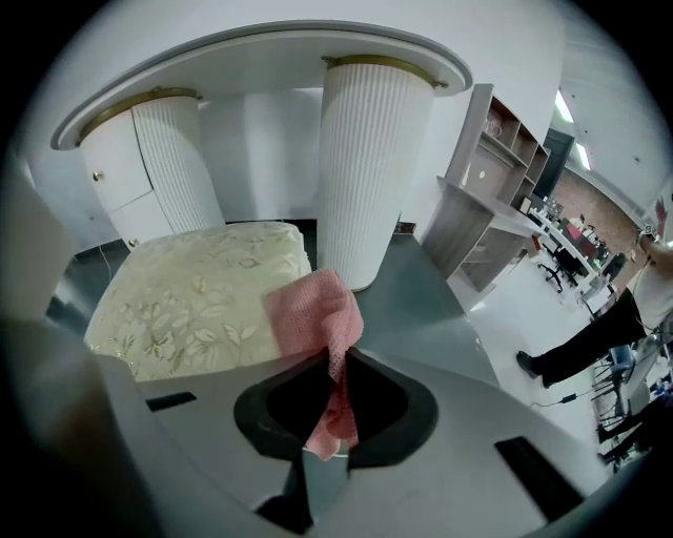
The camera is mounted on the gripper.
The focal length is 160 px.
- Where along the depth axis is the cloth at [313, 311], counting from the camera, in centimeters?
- Its depth is about 12.5 cm.
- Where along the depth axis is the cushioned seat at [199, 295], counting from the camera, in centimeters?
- Its depth is about 12.8 cm.
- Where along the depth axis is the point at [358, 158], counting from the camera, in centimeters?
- Its depth is about 32.4 cm.
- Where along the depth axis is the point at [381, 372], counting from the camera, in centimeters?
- Its depth is about 7.1 cm.
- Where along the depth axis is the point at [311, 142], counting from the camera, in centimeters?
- Its depth is about 62.1 cm.
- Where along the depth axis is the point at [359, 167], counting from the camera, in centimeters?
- Its depth is about 33.9 cm.
